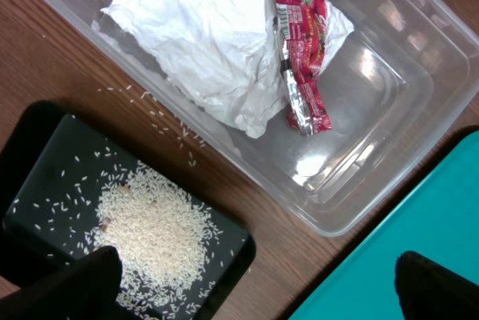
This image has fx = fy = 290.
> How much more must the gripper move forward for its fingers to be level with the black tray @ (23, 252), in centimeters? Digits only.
17.6
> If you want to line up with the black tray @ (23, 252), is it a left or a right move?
left
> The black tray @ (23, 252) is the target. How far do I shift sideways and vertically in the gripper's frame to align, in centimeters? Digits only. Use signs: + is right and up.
[-27.1, -16.5]
